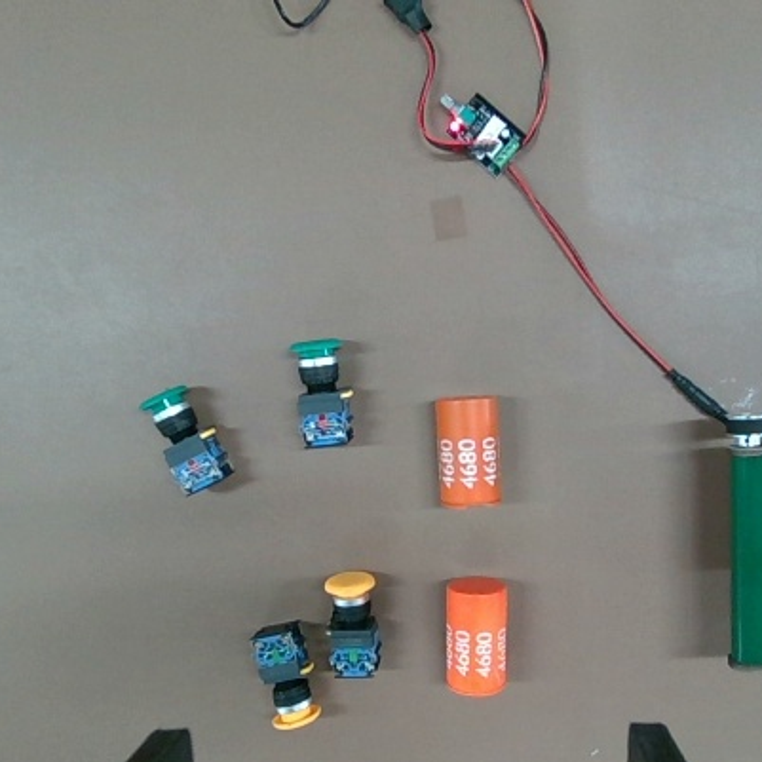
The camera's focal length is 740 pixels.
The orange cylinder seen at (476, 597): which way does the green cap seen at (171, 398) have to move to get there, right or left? right
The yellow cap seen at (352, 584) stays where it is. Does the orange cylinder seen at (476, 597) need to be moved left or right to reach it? left
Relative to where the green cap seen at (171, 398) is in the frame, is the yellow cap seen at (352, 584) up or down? down
